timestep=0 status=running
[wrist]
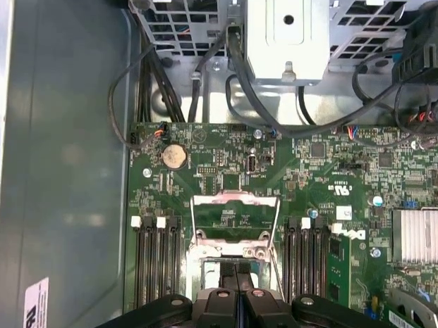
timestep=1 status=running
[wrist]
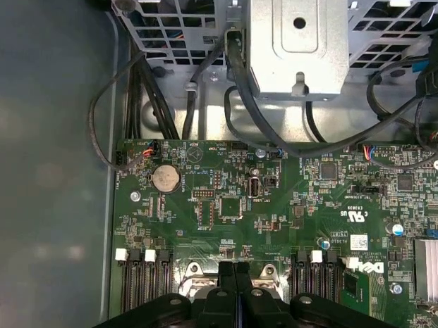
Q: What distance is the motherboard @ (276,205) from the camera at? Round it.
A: roughly 21 cm
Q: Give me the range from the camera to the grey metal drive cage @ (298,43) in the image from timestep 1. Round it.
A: roughly 14 cm
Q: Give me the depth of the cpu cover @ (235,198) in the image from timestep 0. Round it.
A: roughly 23 cm
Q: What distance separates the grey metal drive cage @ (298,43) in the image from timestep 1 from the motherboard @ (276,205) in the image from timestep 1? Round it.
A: roughly 12 cm
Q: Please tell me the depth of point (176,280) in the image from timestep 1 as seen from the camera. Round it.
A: roughly 21 cm
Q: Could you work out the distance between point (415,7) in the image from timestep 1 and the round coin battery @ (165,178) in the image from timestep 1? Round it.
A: roughly 18 cm
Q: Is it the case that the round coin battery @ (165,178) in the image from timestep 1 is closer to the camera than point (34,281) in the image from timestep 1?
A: nope
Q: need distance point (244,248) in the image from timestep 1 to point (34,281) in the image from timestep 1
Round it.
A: roughly 13 cm
